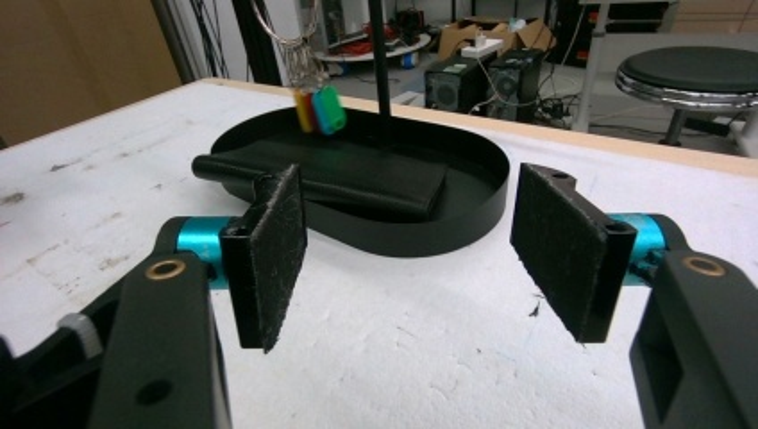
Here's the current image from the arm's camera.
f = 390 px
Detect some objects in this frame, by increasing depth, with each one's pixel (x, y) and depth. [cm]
1. black oval tray: [471, 202]; 31.3 cm
2. black round stool: [715, 79]; 77.5 cm
3. cardboard box: [65, 63]; 149.7 cm
4. white power strip: [490, 45]; 168.6 cm
5. cardboard box: [535, 34]; 228.7 cm

